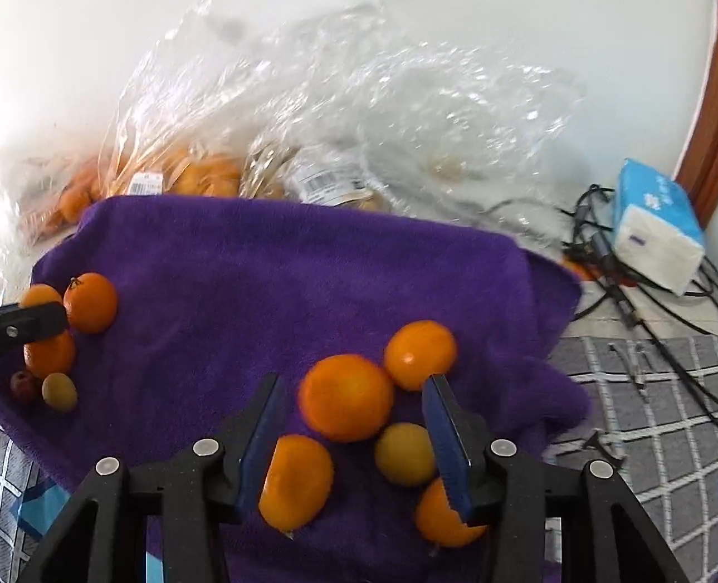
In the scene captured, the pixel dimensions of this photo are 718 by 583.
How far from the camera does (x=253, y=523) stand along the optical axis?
121 millimetres

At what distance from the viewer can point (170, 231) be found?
0.232 metres

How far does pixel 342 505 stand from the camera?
0.420 feet

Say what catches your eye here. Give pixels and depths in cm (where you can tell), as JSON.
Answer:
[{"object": "tangerine", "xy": [420, 356], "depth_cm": 15.2}, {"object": "yellow fruit", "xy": [406, 453], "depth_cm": 12.7}, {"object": "orange", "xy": [348, 397], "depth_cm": 13.7}, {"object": "blue tissue pack", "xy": [657, 230]}]

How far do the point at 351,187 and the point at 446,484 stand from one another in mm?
202

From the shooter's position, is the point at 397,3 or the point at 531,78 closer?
the point at 531,78

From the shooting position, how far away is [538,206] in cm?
25.9

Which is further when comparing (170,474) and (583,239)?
(583,239)

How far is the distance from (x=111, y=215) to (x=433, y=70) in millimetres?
283

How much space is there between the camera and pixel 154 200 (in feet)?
0.758

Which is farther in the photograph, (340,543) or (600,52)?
(600,52)

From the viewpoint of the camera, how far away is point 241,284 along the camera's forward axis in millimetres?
213

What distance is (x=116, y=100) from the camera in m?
0.286

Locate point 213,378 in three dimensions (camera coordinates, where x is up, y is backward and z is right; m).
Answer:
(-0.047, -0.169, -0.078)

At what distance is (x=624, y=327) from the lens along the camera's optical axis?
0.193 metres

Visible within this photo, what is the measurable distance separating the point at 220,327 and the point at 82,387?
10.5 cm

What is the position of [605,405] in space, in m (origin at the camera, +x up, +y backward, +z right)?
(-0.065, -0.150, 0.141)

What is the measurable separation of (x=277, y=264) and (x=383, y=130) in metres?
0.137
